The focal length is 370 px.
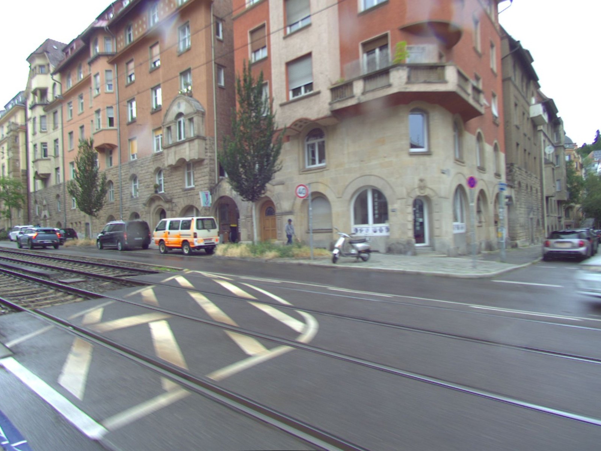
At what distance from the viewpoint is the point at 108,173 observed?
1372 inches

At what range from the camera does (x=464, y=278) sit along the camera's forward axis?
10289 millimetres

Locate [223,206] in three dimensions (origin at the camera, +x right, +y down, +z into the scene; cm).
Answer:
(-551, -131, 2646)

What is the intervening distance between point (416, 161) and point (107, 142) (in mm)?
28647

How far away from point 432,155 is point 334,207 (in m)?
5.10

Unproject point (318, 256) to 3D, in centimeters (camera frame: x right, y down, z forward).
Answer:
(74, 126, 1557)

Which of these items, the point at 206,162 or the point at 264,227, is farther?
the point at 206,162

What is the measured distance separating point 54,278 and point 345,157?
515 inches

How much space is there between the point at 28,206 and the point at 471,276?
61194 millimetres

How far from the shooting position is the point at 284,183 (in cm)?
2101

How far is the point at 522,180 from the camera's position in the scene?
33.1 m

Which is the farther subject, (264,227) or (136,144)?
(136,144)

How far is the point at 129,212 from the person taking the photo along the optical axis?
3238cm

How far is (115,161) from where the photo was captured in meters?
33.9

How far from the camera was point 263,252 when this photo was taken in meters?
16.1

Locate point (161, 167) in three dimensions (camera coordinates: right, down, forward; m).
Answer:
(-10.96, -4.45, 29.01)

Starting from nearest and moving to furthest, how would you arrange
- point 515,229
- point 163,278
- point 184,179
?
point 163,278
point 184,179
point 515,229

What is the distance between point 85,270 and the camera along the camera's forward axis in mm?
14280

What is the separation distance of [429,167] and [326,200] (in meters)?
5.44

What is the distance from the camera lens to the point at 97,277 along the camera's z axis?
1150 cm

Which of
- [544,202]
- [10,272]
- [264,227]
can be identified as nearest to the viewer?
[10,272]

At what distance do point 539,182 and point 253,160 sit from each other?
36034 mm

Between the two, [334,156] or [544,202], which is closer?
[334,156]
